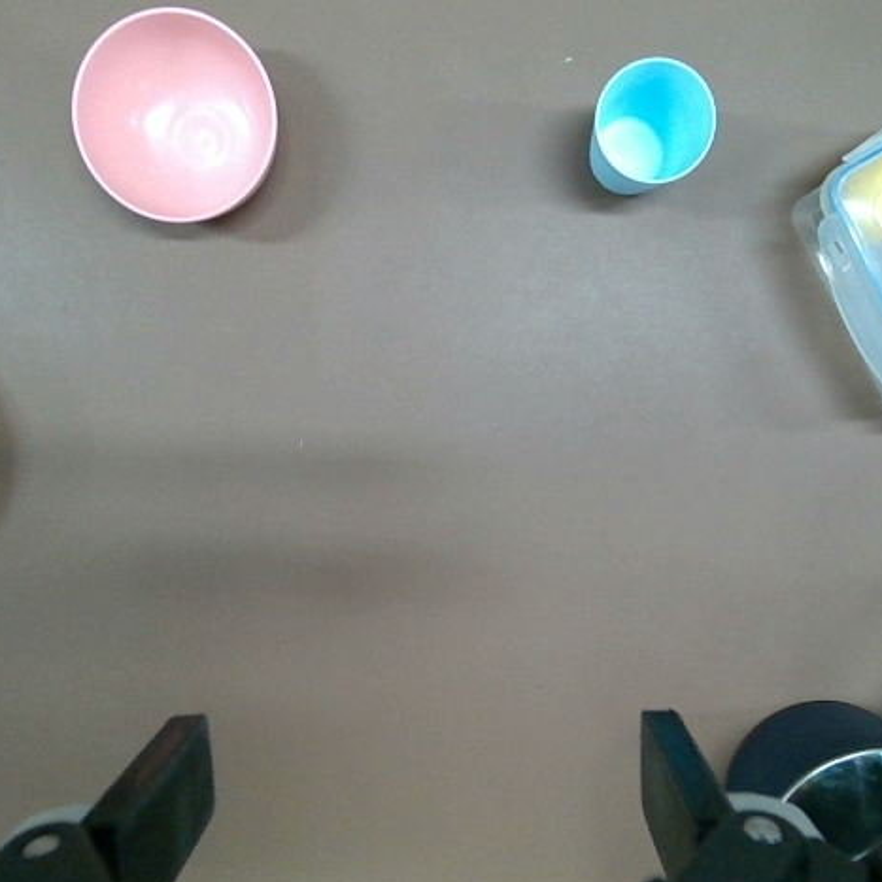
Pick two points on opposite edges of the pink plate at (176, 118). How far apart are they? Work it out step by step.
True size ≈ 13.5 cm
Edges: (72, 115), (276, 115)
Apparent size = 276 - 72 = 204 px
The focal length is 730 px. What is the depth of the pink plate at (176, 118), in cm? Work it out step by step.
Distance = focal length * true size / apparent size = 730 * 13.5 / 204 = 48.3 cm
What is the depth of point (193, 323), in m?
0.554
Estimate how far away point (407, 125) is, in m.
0.542
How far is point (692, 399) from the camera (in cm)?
57.0
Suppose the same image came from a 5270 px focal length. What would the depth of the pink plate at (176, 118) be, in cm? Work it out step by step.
Distance = focal length * true size / apparent size = 5270 * 13.5 / 204 = 348.8 cm
